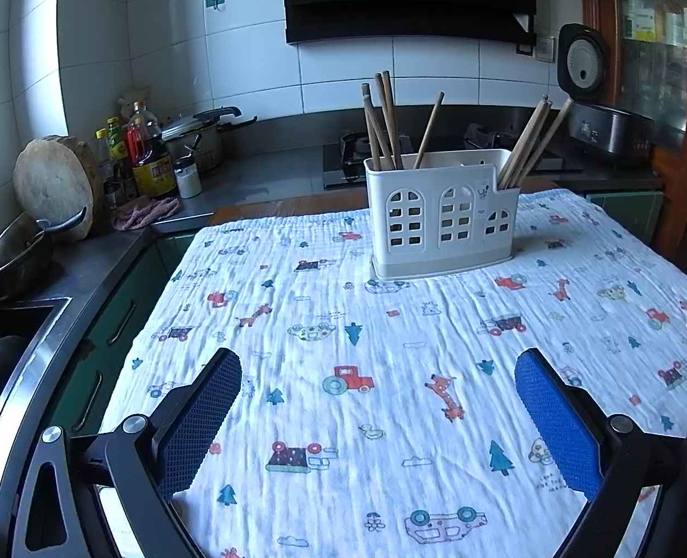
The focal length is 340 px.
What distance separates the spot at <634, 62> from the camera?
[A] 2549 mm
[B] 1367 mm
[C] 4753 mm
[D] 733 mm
D

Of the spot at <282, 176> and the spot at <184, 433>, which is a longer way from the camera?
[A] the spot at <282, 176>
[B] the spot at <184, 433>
A

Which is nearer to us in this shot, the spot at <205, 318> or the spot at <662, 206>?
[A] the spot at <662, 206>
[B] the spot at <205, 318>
B

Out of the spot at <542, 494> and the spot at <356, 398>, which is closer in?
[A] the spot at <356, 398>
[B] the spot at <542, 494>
B

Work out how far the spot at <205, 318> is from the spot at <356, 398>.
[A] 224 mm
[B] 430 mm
A

